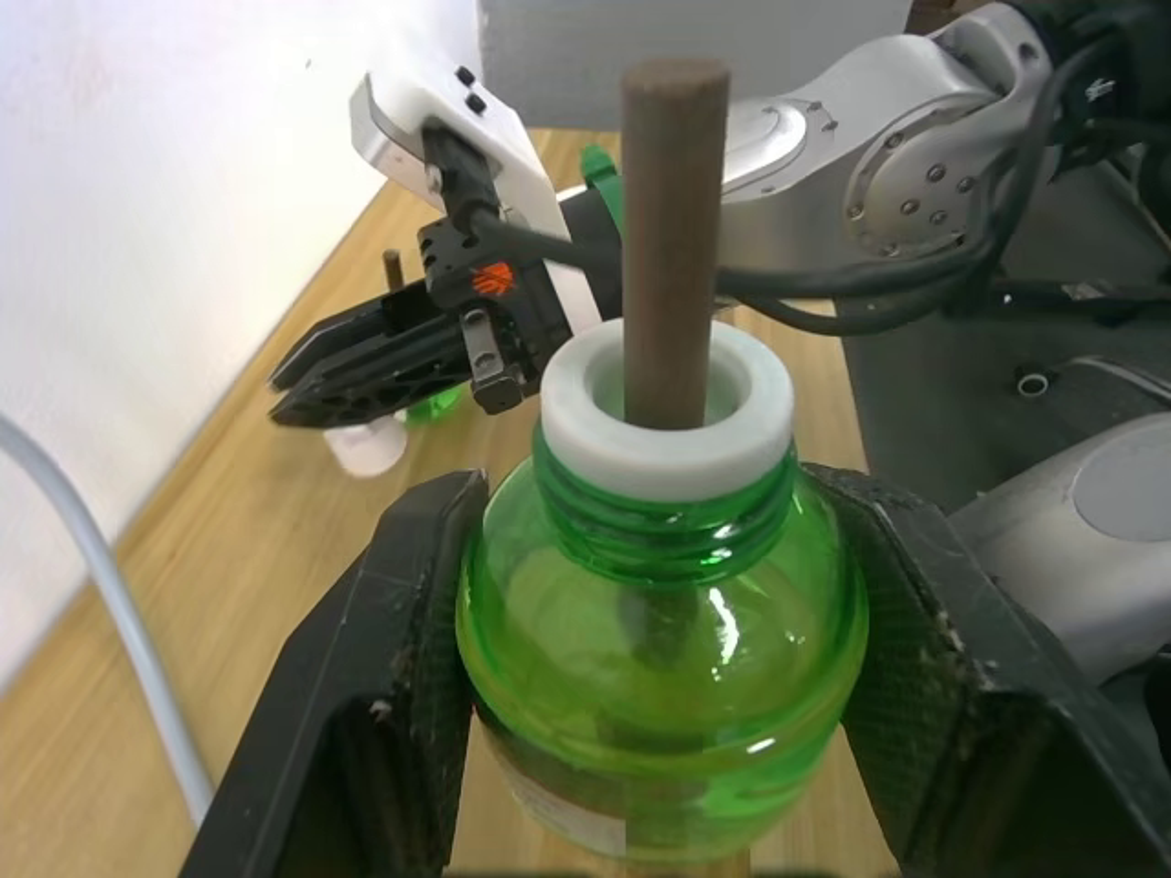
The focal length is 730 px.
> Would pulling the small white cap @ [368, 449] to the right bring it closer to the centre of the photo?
Yes.
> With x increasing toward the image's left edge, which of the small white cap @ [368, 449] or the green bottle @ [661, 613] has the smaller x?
The green bottle.
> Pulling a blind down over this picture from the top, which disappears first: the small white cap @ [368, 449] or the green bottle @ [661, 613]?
The small white cap.
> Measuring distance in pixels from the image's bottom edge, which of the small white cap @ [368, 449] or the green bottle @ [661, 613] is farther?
The small white cap.
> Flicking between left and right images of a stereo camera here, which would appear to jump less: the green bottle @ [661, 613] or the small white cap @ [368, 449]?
The small white cap.
